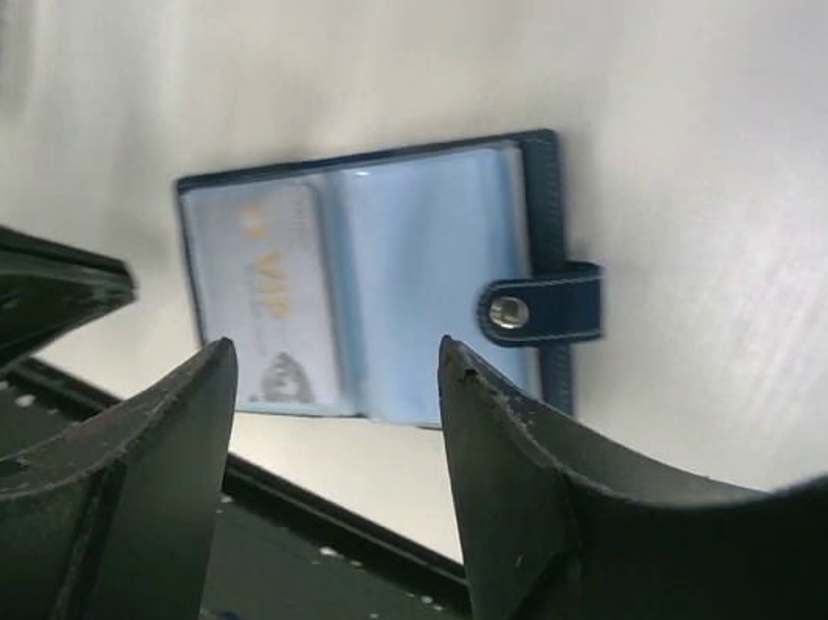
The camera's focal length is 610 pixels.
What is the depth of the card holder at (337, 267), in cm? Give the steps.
Real span: about 9.9 cm
Edge pixels: (378, 154), (413, 423)
Span in the image = sqrt((413 - 378)^2 + (423 - 154)^2) = 271 px
Distance from the camera = focal length * real span / span in the image = 610 * 9.9 / 271 = 22.3 cm
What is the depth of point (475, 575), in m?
0.109
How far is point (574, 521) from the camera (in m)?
0.064
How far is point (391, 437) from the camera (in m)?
0.244
